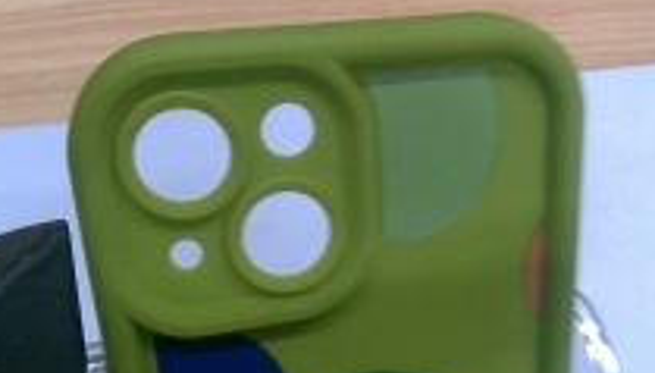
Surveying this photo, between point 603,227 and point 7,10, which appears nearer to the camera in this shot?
point 603,227

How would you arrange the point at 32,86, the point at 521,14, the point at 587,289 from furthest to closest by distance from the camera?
the point at 521,14 > the point at 32,86 > the point at 587,289

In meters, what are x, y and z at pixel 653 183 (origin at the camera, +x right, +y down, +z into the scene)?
(0.114, -0.001, 0.235)

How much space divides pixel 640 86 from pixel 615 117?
0.02 m

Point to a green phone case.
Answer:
[336, 327]

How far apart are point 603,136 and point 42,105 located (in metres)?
0.20

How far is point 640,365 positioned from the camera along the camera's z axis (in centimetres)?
20.1

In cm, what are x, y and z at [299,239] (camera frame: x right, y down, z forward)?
(-0.8, 1.6, 20.2)

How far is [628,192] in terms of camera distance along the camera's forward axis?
232 mm

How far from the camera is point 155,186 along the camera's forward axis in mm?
210

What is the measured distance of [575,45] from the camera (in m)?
0.29

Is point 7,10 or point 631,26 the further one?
point 631,26

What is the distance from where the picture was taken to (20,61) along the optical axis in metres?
0.24

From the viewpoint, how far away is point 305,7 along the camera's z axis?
0.914 feet

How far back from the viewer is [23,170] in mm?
206

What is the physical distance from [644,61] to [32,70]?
24.5cm

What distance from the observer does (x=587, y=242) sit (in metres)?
0.22

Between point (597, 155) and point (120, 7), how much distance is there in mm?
184
